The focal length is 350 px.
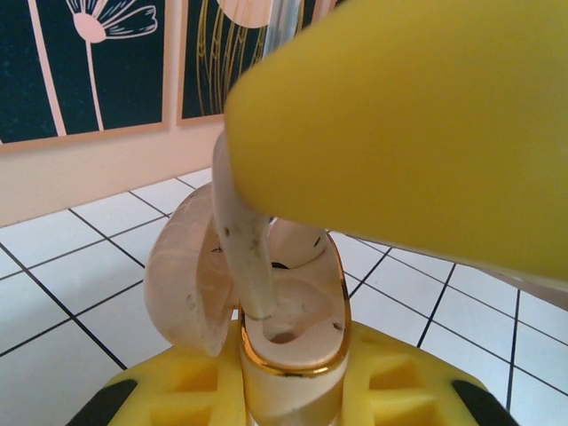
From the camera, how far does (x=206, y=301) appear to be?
6.3cm

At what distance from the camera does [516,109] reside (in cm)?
2.7

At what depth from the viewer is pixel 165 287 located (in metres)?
0.059

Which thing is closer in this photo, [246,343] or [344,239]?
[246,343]

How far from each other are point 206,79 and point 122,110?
0.173 metres

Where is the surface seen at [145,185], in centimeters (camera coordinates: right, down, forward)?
(-24.3, -5.2, 62.3)

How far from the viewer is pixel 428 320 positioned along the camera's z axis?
457 millimetres

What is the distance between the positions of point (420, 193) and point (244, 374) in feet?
0.166

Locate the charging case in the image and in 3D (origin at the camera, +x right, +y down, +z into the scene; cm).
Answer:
(297, 333), at (0.3, 2.3, 6.8)

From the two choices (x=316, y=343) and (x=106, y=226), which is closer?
(x=316, y=343)

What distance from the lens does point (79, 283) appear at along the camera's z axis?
39.8 cm

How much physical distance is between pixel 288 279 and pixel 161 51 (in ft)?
1.845

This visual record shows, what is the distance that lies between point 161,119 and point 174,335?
588 mm

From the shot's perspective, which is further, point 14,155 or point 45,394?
point 14,155

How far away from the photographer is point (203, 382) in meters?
0.068

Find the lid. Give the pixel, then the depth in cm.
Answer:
[185,277], 5.8 cm

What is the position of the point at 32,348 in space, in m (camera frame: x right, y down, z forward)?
(-0.231, 0.123, 0.321)

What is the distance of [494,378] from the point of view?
393mm

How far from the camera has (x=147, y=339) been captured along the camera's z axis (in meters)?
0.353
